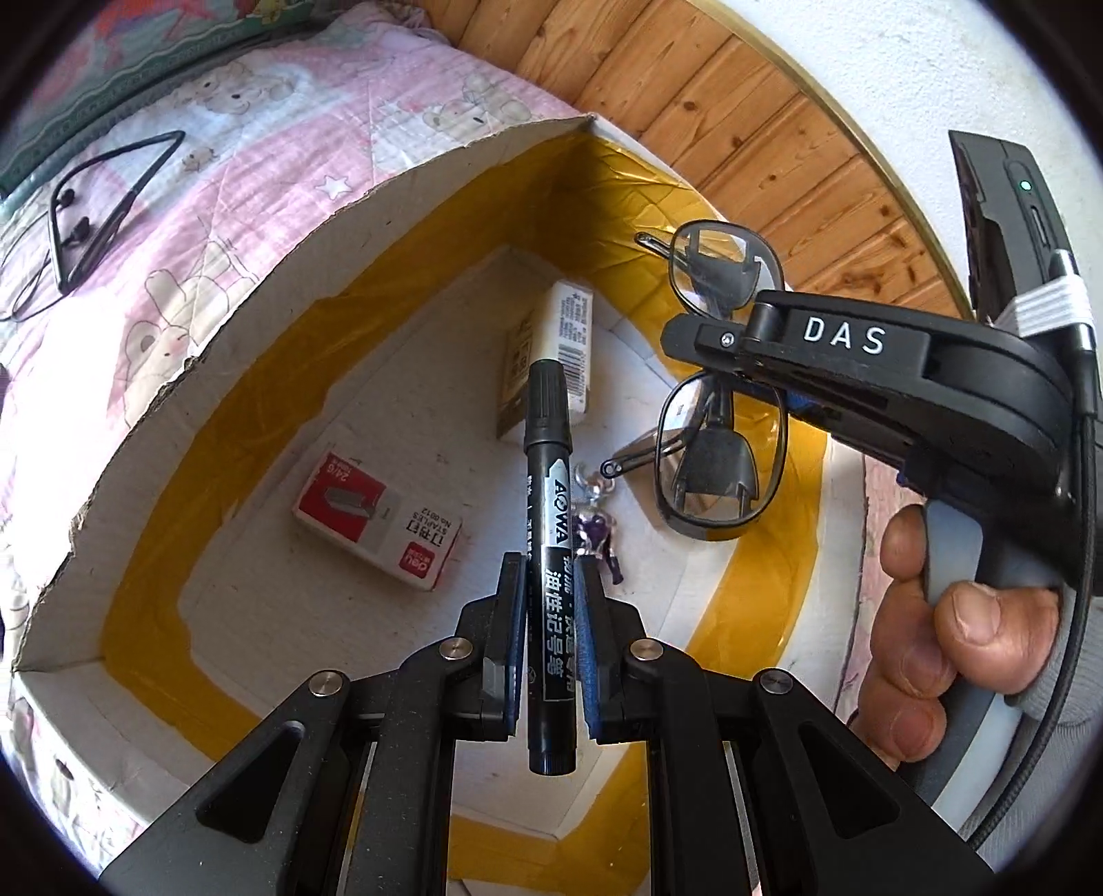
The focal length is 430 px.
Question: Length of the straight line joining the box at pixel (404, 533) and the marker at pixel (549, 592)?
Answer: 86 mm

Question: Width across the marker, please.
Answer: 12 mm

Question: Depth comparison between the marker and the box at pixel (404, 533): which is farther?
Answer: the box

